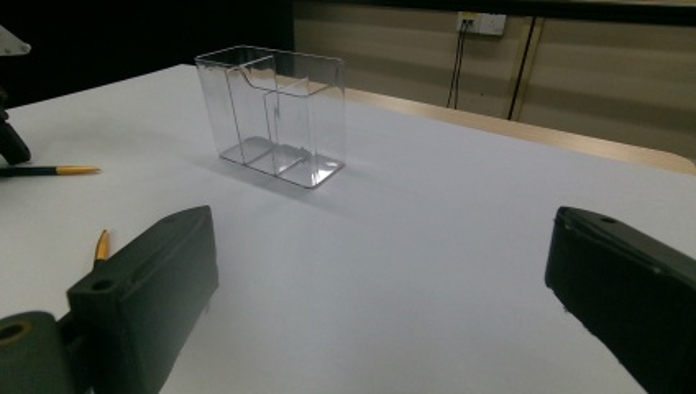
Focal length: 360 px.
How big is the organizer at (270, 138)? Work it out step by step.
Physical size ≈ 12.1 cm
Edges: (270, 50), (270, 174)
Size in the image = 174 − 50 = 124 px
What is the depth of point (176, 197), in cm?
31.1
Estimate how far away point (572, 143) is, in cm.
42.9
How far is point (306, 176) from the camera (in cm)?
31.2
